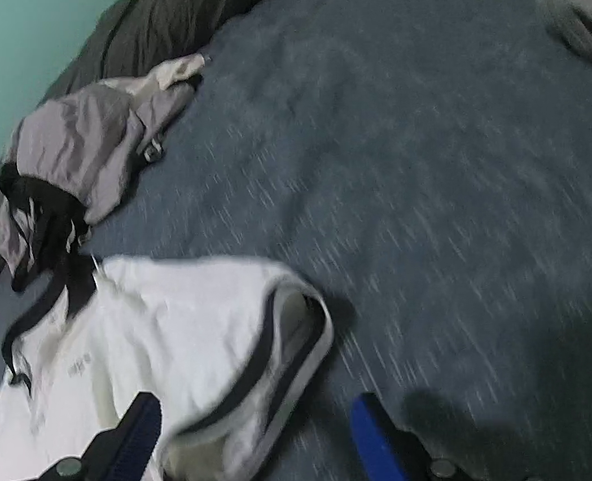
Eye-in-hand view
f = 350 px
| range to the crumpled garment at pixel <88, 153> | 469mm |
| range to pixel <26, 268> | 529mm |
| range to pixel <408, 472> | 67mm |
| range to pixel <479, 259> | 151mm |
